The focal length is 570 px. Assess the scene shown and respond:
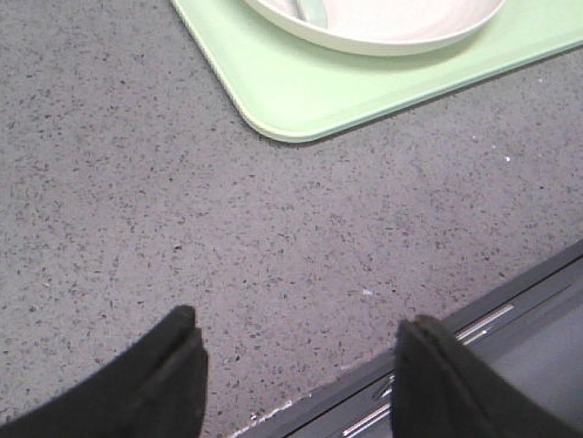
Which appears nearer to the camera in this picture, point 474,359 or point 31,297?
point 474,359

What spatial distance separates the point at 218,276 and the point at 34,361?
0.091 m

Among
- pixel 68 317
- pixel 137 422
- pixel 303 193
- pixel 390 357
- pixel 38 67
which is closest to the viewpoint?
pixel 137 422

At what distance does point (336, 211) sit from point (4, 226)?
17.4 centimetres

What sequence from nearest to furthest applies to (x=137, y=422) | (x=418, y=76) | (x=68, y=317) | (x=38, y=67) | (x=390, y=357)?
(x=137, y=422)
(x=68, y=317)
(x=390, y=357)
(x=38, y=67)
(x=418, y=76)

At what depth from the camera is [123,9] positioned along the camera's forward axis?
393 mm

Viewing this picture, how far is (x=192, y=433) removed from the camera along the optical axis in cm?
11.0

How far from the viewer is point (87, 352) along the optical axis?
27.1 cm

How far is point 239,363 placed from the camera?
0.277 m

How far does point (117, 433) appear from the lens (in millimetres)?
75

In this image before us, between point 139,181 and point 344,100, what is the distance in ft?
0.454

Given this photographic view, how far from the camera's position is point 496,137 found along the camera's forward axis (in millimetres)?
372

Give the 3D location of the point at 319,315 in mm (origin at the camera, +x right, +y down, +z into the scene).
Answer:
(14, 49, 294)

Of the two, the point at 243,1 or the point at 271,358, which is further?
the point at 243,1

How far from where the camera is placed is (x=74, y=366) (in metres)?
0.267

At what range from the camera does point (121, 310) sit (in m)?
0.284

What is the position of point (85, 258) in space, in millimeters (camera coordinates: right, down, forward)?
(-104, 20, 296)

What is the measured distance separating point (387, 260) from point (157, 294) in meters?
0.123

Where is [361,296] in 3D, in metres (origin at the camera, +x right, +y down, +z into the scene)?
(0.037, 0.041, 0.302)

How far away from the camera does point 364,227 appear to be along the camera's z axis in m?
0.325

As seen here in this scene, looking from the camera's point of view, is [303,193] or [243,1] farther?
[243,1]

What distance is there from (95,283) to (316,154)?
144 millimetres

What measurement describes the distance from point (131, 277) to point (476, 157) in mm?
220
